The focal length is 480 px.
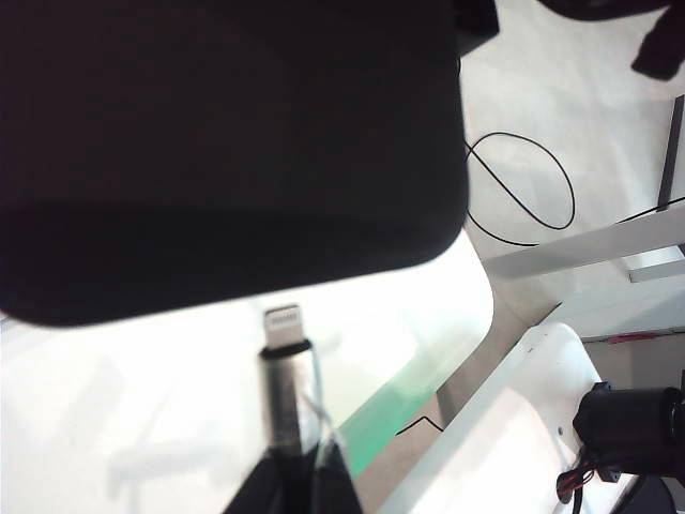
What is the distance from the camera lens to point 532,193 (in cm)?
176.9

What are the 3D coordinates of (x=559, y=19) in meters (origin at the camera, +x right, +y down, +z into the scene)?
(0.958, -1.101, 2.253)

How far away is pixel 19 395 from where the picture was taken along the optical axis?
0.228m

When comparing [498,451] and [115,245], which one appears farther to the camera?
[498,451]

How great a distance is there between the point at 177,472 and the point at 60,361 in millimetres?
84

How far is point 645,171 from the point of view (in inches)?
97.24

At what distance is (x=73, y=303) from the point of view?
0.215ft

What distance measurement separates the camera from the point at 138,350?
26.3cm

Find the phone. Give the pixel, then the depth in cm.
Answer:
(214, 139), 7.1 cm

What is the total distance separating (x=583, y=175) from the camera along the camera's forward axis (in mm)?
2053

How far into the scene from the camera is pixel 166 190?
6.8 cm

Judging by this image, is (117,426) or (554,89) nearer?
(117,426)

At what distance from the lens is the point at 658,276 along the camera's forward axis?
1.938m

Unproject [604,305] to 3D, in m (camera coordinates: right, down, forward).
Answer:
(0.771, 0.145, 1.492)

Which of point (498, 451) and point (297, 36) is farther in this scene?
point (498, 451)

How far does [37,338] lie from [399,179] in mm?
228

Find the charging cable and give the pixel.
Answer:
(279, 386)

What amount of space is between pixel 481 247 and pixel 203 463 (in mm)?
1347

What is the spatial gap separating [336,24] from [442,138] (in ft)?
0.089
